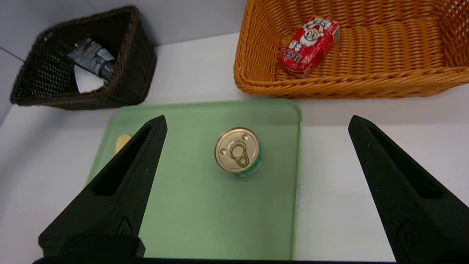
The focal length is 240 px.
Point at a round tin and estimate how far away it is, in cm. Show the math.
Position in the image: (238, 149)
Opposite edges: (231, 172), (248, 129)
Span in the image = √((248 - 231)² + (172 - 129)²) = 46 px
True span ≈ 6.4 cm
Depth = focal length × true span / span in the image = 240 × 6.4 / 46 = 33.4 cm
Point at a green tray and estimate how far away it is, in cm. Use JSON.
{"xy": [220, 215], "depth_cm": 33.7}
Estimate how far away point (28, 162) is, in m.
0.539
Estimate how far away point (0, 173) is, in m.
0.553
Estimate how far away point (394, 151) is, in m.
0.096
